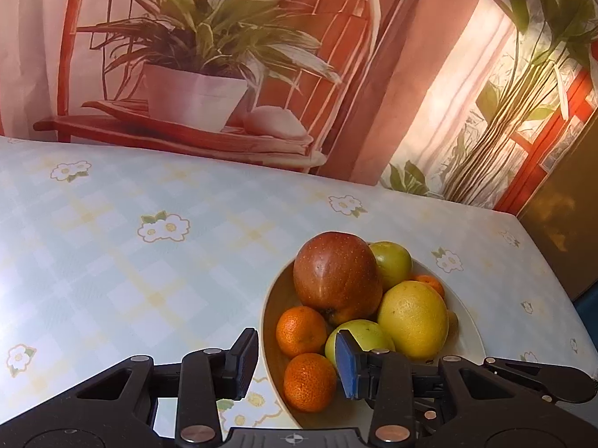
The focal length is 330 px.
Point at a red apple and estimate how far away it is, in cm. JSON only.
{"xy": [337, 273], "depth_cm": 21.7}
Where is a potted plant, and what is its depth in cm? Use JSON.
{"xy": [207, 46], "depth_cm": 33.3}
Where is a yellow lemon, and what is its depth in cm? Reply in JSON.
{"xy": [413, 311], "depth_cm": 21.6}
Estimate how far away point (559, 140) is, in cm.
48.2
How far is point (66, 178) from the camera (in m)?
0.27
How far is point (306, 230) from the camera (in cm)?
31.9
